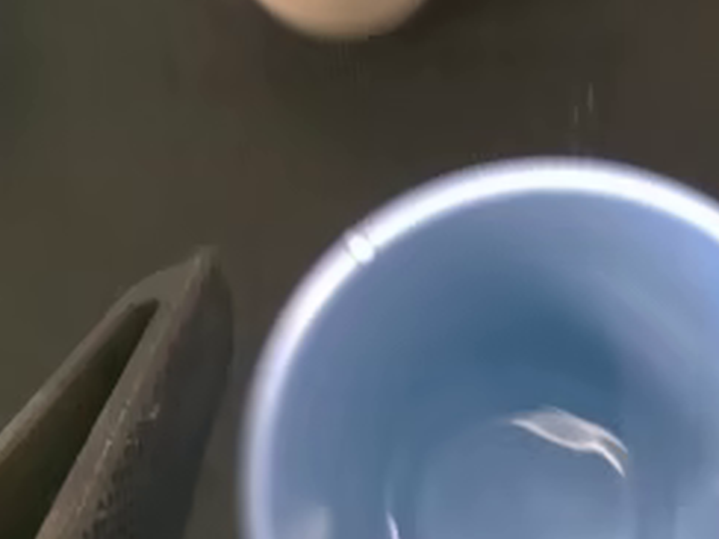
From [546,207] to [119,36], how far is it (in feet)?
0.533

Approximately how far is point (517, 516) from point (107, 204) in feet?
0.414

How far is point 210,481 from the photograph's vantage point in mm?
225

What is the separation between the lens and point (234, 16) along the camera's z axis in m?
0.260

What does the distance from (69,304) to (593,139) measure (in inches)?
5.26

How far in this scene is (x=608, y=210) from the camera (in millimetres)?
132

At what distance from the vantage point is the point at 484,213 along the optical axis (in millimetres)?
133

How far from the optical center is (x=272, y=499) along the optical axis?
0.117m

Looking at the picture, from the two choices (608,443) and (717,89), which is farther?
(717,89)

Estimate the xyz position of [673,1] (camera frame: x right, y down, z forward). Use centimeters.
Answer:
(8.2, -7.0, 24.6)

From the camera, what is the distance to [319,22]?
0.791ft

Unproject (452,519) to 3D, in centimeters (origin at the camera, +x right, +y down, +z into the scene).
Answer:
(2.0, 5.3, 20.0)

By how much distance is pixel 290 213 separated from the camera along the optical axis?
242 millimetres

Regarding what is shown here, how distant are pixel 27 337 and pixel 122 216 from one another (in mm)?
36

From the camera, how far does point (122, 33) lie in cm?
26.2
